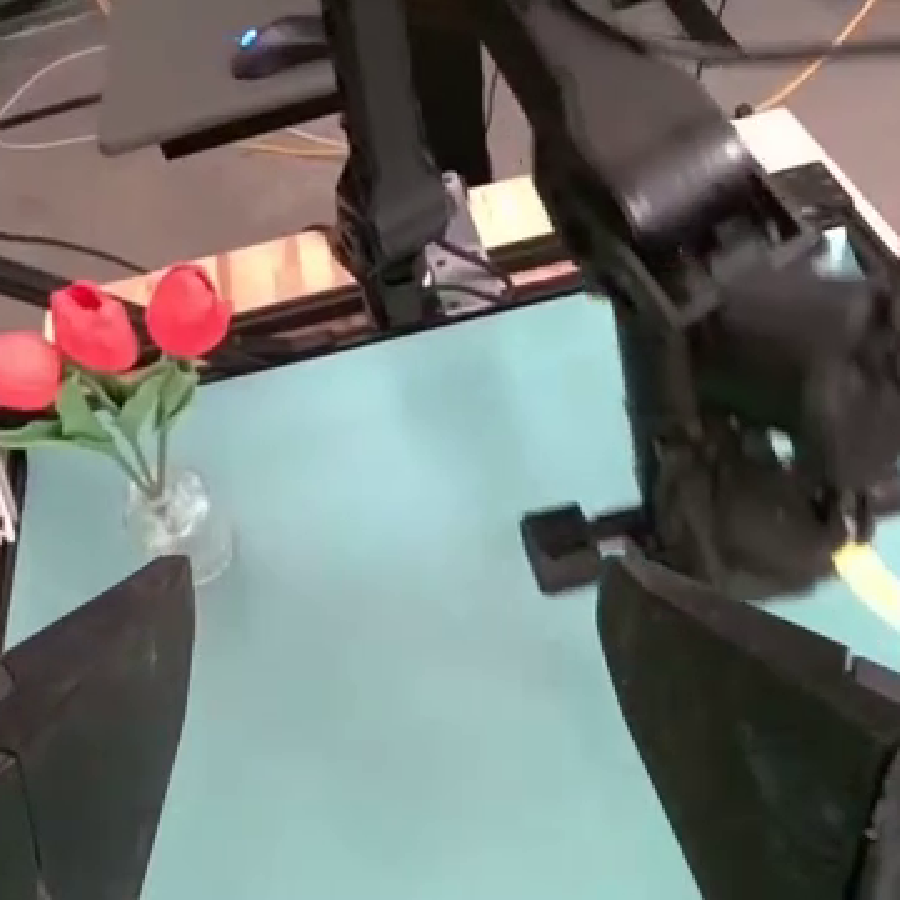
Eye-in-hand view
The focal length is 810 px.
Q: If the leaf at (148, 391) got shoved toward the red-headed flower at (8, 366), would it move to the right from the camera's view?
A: no
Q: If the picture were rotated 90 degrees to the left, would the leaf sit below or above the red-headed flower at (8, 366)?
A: above
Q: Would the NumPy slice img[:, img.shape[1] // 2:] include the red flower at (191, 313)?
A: no
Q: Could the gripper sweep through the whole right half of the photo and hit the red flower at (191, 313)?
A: no
